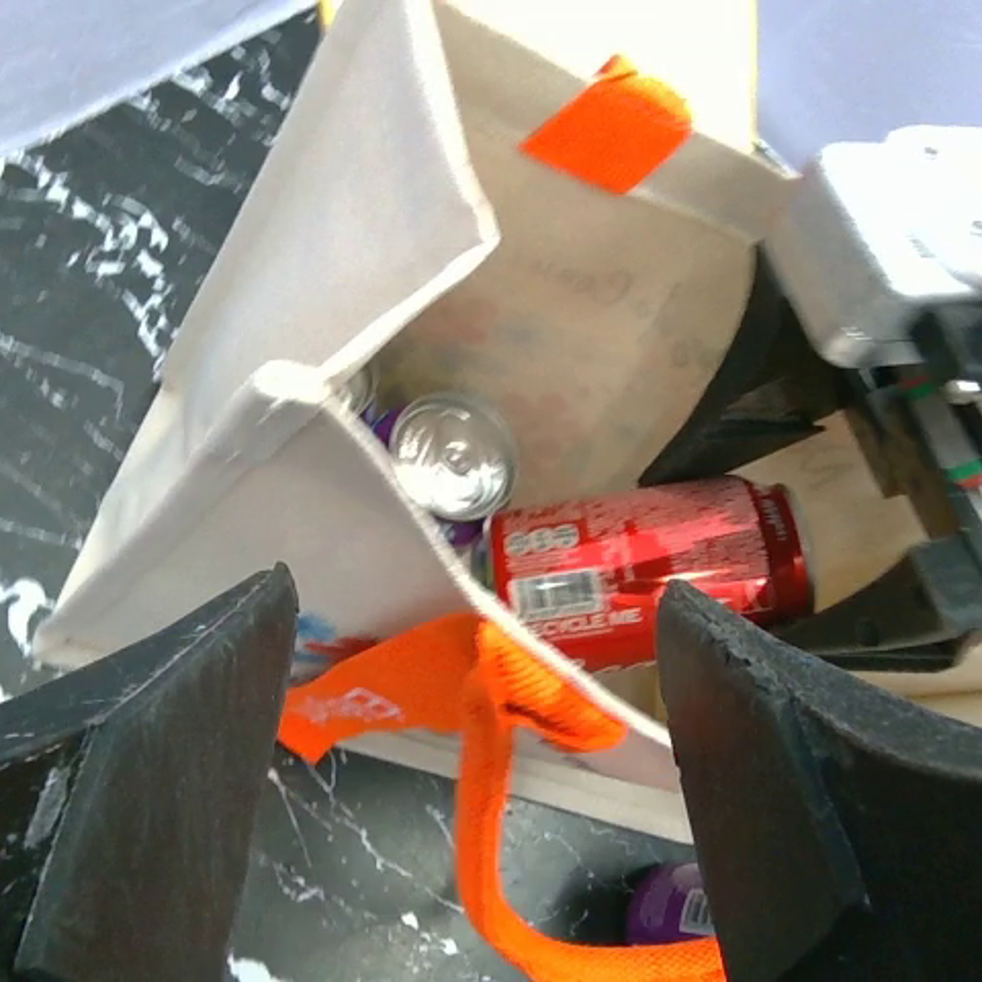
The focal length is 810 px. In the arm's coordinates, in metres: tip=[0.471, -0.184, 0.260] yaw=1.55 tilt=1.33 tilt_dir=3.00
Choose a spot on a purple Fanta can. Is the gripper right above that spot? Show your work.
Purple Fanta can: at (670, 905)
Spot straight below the gripper: (371, 662)
Offset right in the image: about 0.194 m
Offset up in the image: about -0.062 m
Image right, in the arm's axes = (cos(yaw), sin(yaw)) = (cos(1.55), sin(1.55)) = (0.021, 1.000)
Image up, in the arm's axes = (-sin(yaw), cos(yaw)) = (-1.000, 0.021)
Move = offset right * image right + offset up * image up = 0.194 * (0.021, 1.000) + (-0.062) * (-1.000, 0.021) = (0.066, 0.193) m
Goal = tip + move = (0.471, -0.184) + (0.066, 0.193) = (0.537, 0.009) m
Distance to move = sqrt(0.066^2 + 0.193^2) = 0.204 m
Lined up (within 0.02 m)? 0.204 >= 0.02, so no
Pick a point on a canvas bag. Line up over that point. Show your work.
Canvas bag: at (402, 226)
Spot straight below the gripper: (371, 662)
Offset right in the image: about -0.016 m, after correcting for the viewing angle (in raw pixels, the point is right of the landing spot)
Offset up in the image: about 0.091 m
Image right, in the arm's axes = (cos(yaw), sin(yaw)) = (cos(1.55), sin(1.55)) = (0.021, 1.000)
Image up, in the arm's axes = (-sin(yaw), cos(yaw)) = (-1.000, 0.021)
Move = offset right * image right + offset up * image up = -0.016 * (0.021, 1.000) + 0.091 * (-1.000, 0.021) = (-0.091, -0.014) m
Goal = tip + move = (0.471, -0.184) + (-0.091, -0.014) = (0.380, -0.198) m
Distance to move = sqrt((-0.091)^2 + (-0.014)^2) = 0.092 m
Lined up to begin with (within 0.02 m)? 0.092 >= 0.02, so no
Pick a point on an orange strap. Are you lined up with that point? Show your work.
Orange strap: at (629, 121)
Spot straight below the gripper: (371, 662)
Offset right in the image: about 0.043 m
Offset up in the image: about 0.141 m
Image right, in the arm's axes = (cos(yaw), sin(yaw)) = (cos(1.55), sin(1.55)) = (0.021, 1.000)
Image up, in the arm's axes = (-sin(yaw), cos(yaw)) = (-1.000, 0.021)
Move = offset right * image right + offset up * image up = 0.043 * (0.021, 1.000) + 0.141 * (-1.000, 0.021) = (-0.140, 0.046) m
Goal = tip + move = (0.471, -0.184) + (-0.140, 0.046) = (0.331, -0.138) m
Distance to move = sqrt((-0.140)^2 + 0.046^2) = 0.147 m
Lined up (within 0.02 m)? 0.147 >= 0.02, so no
